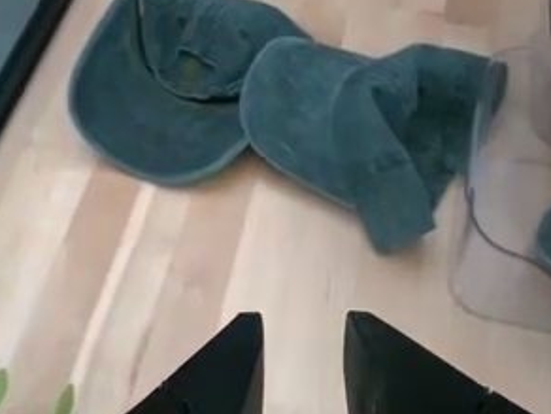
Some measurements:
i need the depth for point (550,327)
~44.1 cm

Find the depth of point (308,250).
~47.7 cm

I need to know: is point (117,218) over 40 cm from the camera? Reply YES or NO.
YES

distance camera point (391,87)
~47.2 cm

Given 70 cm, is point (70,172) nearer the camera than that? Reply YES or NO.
YES

